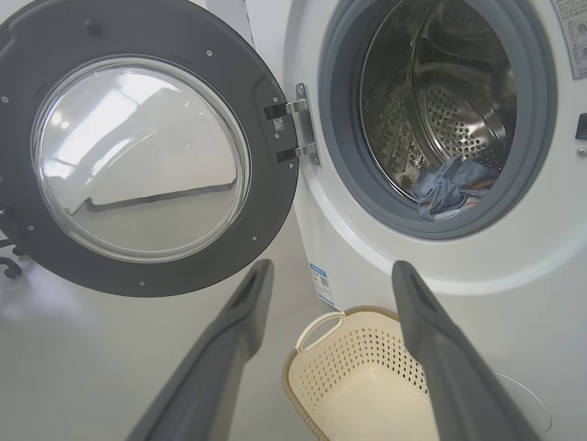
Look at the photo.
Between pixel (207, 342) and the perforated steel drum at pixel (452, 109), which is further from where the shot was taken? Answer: The perforated steel drum at pixel (452, 109).
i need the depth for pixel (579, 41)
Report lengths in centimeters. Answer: 22.0 centimeters.
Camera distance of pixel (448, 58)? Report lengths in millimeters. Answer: 653 millimeters.
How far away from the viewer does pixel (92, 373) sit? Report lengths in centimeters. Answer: 76.7 centimeters.
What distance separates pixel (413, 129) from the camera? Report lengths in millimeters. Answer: 771 millimeters.
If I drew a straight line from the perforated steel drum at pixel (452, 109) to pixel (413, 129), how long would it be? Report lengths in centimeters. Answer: 10.4 centimeters.
